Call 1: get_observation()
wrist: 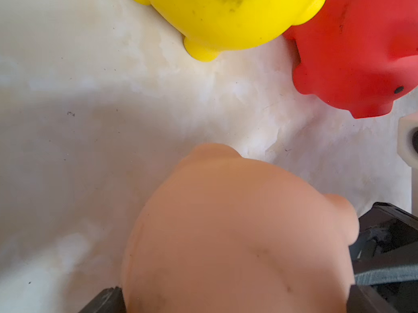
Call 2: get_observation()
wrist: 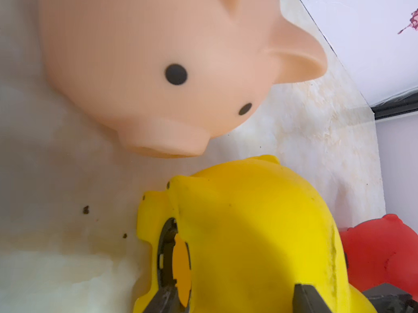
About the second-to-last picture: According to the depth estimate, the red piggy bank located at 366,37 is 18 cm from the camera.
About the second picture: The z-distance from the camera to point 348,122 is 52 cm.
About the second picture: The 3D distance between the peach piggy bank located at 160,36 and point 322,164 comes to 35 cm.
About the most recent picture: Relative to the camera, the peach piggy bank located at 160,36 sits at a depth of 8 cm.
